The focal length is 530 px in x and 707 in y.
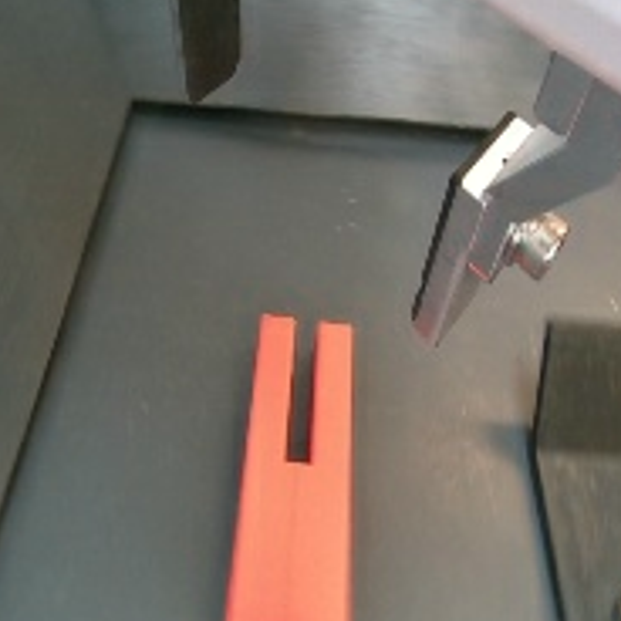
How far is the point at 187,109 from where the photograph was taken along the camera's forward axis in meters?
0.31

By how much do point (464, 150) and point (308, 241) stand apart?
10.8cm

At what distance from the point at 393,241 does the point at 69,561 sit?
7.21 inches

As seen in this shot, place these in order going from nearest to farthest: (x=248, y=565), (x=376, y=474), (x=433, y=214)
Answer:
(x=248, y=565)
(x=376, y=474)
(x=433, y=214)

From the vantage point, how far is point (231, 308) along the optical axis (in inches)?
9.80

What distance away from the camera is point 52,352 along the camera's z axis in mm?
231

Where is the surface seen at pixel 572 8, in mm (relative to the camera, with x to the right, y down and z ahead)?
(32, -28, 65)

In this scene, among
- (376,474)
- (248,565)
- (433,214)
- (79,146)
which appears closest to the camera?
(248,565)

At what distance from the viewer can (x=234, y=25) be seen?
0.16m

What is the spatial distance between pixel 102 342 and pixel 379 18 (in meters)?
0.20

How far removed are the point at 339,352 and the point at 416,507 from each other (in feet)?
0.18

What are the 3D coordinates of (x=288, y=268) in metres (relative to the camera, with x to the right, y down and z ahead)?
(-0.011, -0.016, 0.262)

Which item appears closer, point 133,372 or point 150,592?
point 150,592

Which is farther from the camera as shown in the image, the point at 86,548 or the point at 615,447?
the point at 615,447

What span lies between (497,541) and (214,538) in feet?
0.35

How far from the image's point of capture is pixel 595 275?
0.28 meters

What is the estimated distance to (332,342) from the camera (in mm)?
226

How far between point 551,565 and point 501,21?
0.709 ft

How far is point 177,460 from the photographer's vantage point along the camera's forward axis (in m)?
0.21

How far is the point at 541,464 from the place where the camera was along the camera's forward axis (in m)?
0.22

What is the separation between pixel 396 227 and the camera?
0.28 m

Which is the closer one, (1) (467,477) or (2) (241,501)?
(2) (241,501)

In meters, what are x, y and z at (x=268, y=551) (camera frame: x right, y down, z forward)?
(-0.015, 0.063, 0.185)
